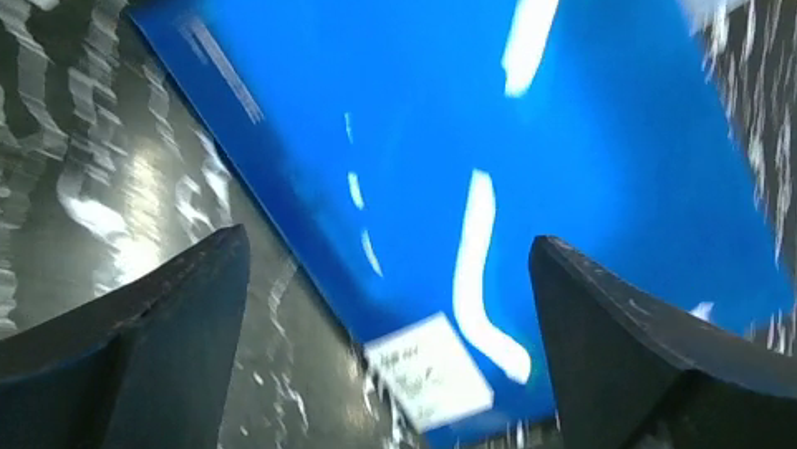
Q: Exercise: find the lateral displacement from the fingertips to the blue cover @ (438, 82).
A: Probably 1.8 centimetres right.
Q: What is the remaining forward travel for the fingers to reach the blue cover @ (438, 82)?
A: That'd be 14.9 centimetres.
